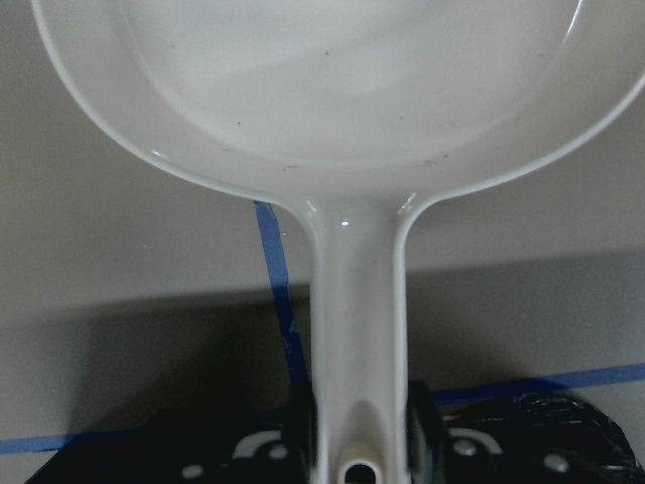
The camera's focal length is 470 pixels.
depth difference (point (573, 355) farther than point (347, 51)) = 4.7 centimeters
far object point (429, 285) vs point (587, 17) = Point (429, 285)
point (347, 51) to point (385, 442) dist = 15.3 centimeters
